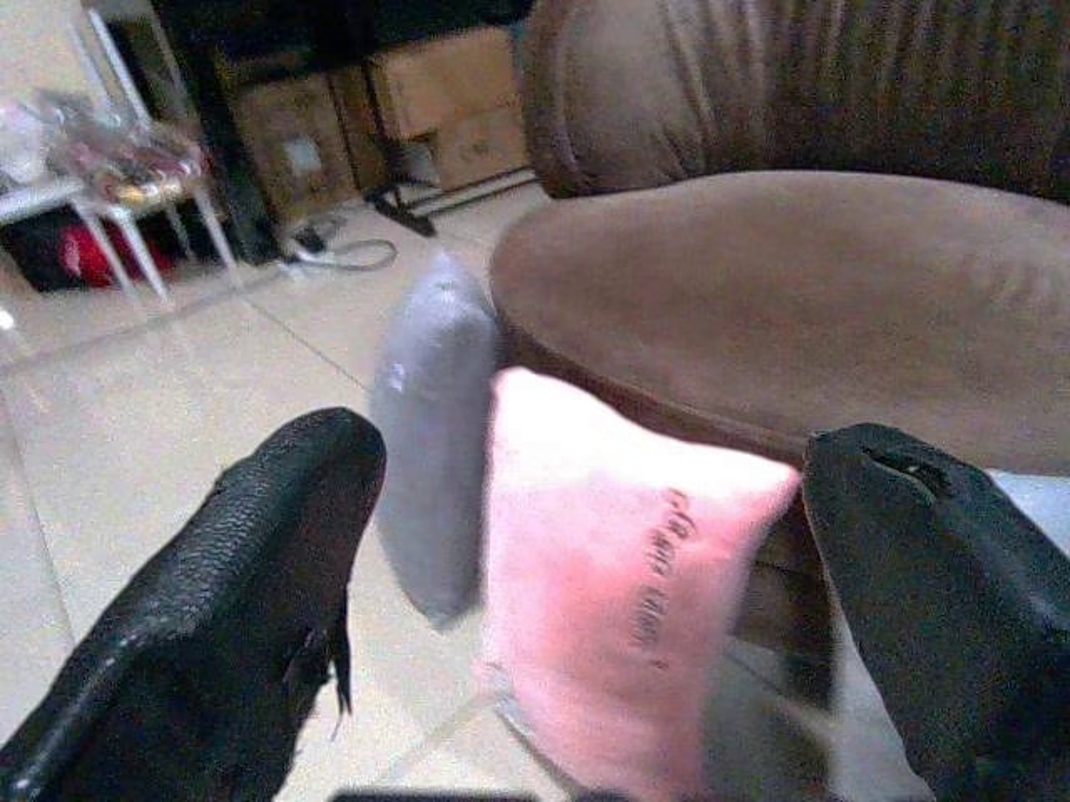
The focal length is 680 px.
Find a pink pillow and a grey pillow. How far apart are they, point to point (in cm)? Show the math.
Pink pillow: at (626, 530), depth ≈ 50.6 cm
Grey pillow: at (443, 343), depth ≈ 68.3 cm
Gap in the image plane ≈ 22.2 cm
Depth gap = 68.3 - 50.6 = 17.7 cm
Straight-line distance = sqrt(gap in the image plane^2 + depth gap^2) = sqrt(22.2^2 + 17.7^2) = 28.4 cm
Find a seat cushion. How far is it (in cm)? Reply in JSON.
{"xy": [744, 309], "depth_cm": 56.7}
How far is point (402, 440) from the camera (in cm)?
73.9
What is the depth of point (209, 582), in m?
0.061
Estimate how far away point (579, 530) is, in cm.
53.2
